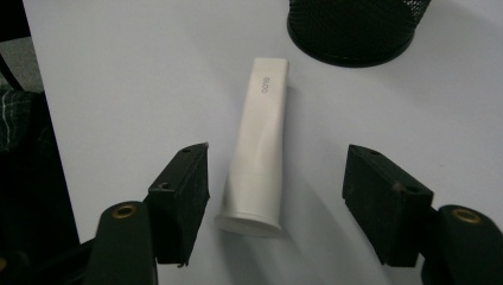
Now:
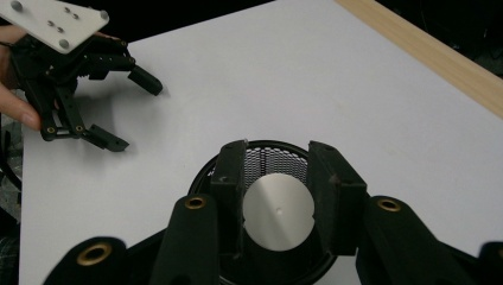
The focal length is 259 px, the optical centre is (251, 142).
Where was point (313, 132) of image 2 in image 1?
out of view
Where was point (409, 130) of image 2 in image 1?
out of view
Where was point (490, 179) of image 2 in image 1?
out of view
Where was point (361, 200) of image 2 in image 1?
on the gripper
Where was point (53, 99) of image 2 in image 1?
out of view
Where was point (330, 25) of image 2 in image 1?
out of view
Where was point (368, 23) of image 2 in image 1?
out of view
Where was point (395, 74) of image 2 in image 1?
out of view
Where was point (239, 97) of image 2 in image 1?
out of view
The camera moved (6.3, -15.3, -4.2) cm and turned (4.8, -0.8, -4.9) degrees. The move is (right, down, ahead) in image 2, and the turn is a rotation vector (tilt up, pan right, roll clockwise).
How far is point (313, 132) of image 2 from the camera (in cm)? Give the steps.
Match in image 1: out of view, so can't triangulate
Depth by eye ~ 29.6 cm
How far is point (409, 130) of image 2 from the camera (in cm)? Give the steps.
Match in image 1: out of view, so can't triangulate
Depth by eye ~ 29.4 cm
